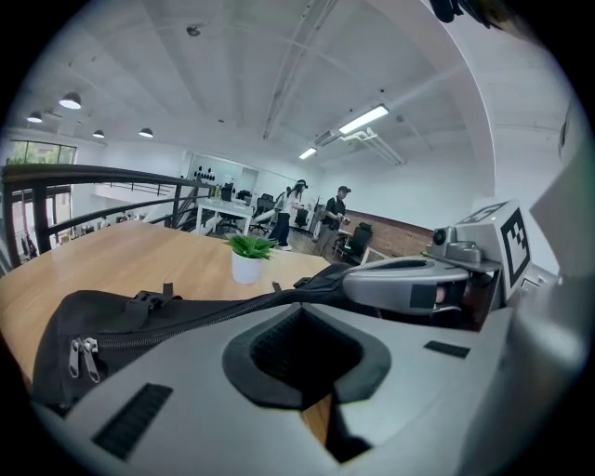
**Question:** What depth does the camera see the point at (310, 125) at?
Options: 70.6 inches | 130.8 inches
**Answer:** 130.8 inches

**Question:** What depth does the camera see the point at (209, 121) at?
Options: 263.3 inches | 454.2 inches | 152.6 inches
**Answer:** 152.6 inches

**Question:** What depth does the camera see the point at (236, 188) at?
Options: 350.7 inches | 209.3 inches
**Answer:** 209.3 inches

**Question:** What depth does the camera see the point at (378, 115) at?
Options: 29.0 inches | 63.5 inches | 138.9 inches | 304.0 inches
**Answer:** 63.5 inches

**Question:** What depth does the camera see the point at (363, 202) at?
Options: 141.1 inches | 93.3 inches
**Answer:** 141.1 inches

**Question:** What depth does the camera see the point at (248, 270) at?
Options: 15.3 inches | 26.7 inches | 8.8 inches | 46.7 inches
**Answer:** 15.3 inches

